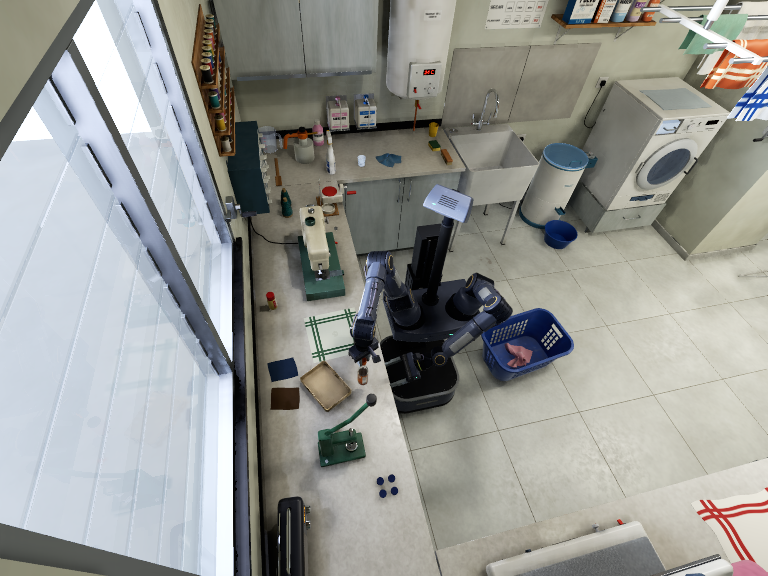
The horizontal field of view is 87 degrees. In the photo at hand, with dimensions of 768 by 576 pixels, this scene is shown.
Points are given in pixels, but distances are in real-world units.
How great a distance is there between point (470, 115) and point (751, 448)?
3.005m

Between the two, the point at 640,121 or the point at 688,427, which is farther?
the point at 640,121

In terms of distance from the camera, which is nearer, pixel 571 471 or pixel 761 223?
pixel 571 471

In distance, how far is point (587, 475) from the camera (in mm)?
2467

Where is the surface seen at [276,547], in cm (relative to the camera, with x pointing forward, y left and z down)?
(141.6, 37.5, 90.4)

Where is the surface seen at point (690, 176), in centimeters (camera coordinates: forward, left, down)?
(352.1, -265.5, -96.6)

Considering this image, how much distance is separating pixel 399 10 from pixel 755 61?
5.513ft

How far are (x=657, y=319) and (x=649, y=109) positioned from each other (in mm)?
1607

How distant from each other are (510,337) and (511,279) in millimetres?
591

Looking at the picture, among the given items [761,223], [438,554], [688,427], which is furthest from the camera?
[761,223]

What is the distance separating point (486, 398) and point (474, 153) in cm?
196.7

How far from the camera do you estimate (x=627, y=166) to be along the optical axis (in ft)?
10.774

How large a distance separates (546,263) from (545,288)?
29.7 cm

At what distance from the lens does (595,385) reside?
2851 millimetres

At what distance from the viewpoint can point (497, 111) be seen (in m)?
2.974

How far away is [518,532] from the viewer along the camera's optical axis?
4.868ft

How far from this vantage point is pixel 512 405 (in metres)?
2.726

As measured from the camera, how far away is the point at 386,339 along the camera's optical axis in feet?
8.876

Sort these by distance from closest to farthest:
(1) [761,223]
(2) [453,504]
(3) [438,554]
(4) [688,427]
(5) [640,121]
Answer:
(3) [438,554]
(2) [453,504]
(4) [688,427]
(5) [640,121]
(1) [761,223]

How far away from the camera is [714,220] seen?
337.5 cm

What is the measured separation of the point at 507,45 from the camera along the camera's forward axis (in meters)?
2.886

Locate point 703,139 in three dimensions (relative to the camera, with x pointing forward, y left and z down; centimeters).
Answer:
(317.0, -249.2, -115.8)

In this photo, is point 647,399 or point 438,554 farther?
point 647,399
